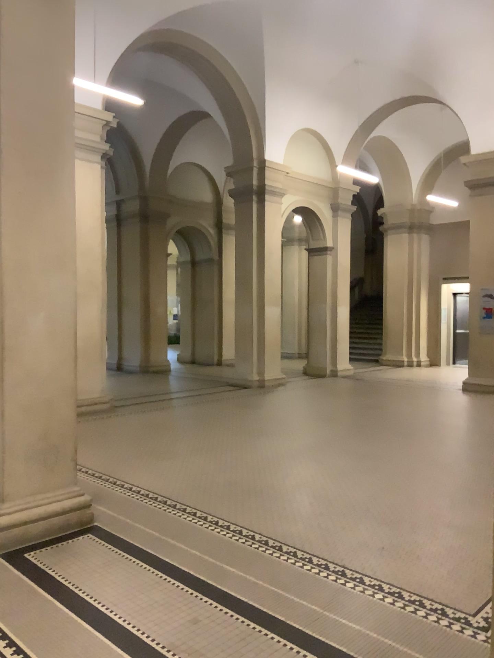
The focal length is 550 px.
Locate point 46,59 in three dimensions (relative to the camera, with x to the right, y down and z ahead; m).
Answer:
(-1.40, -1.84, 3.86)

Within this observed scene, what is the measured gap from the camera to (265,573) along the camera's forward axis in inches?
129

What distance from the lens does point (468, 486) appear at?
4.80 m

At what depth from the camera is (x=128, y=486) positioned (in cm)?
475

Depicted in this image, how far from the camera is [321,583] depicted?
314 centimetres

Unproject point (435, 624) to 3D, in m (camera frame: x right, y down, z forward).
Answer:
(0.94, 1.51, 2.73)

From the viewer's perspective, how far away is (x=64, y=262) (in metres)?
3.95

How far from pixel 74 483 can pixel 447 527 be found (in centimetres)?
278

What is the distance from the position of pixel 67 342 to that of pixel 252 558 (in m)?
1.96

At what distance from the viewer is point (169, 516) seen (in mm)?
4164

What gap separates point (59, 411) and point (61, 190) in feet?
5.22

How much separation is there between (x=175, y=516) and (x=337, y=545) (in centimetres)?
124

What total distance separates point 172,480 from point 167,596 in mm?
1892

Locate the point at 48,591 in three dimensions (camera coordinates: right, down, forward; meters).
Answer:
(-1.10, 1.51, 3.08)

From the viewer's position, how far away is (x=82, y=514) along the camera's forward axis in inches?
157

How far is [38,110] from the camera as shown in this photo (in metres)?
3.82

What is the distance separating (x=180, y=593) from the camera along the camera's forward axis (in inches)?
119
